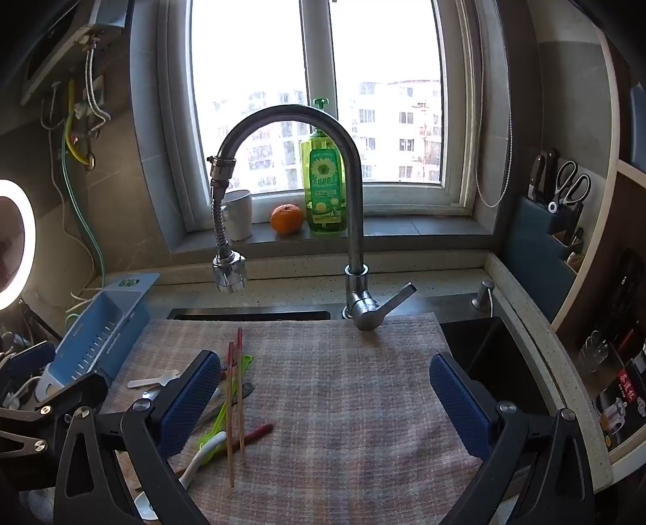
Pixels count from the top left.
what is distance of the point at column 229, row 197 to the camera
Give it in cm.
Maybe 51.6 cm.
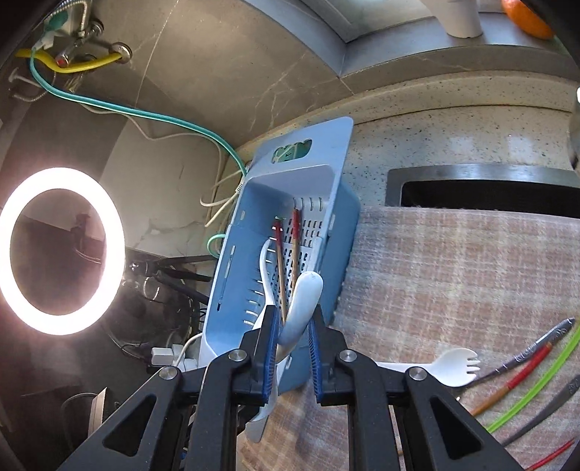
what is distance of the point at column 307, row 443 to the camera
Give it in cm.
Maybe 17.6 cm.
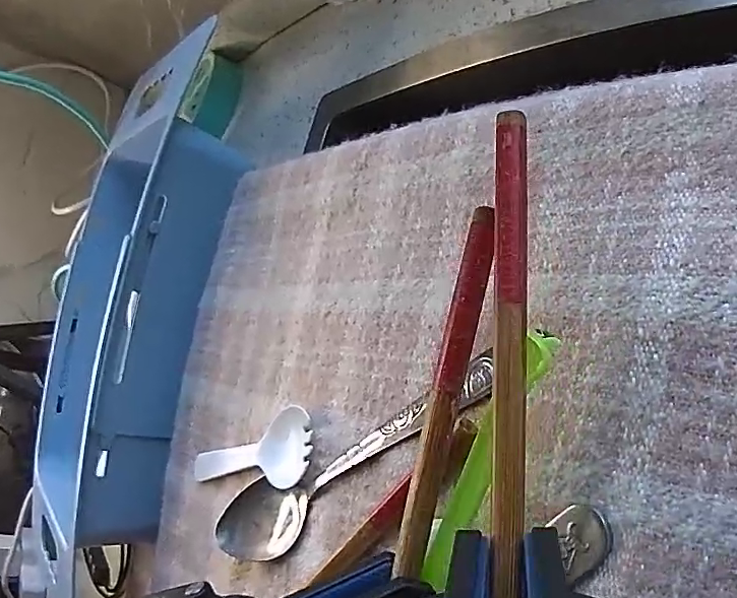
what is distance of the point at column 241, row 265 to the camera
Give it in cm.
Maybe 31.9 cm.
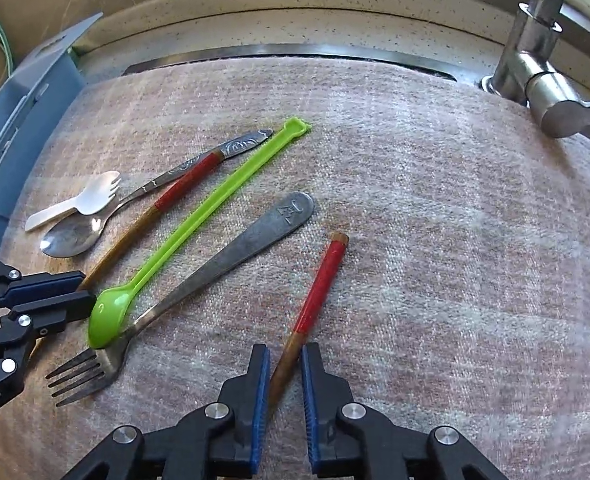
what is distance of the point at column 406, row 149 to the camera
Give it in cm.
Maybe 15.2 cm.
